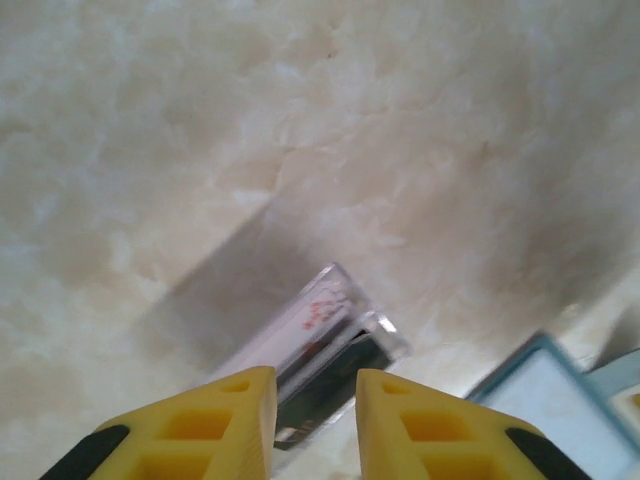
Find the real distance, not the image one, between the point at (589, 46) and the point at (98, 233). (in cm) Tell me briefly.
Roughly 34.9 cm in a straight line.
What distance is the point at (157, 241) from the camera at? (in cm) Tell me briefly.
Close to 25.3 cm.
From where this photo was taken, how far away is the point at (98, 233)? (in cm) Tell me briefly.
I'd estimate 25.2 cm.
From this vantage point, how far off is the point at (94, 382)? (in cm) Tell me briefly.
Around 25.0 cm.
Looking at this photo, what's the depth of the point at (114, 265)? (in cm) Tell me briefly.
Close to 25.2 cm.
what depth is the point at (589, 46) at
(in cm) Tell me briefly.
I'd estimate 26.3 cm.
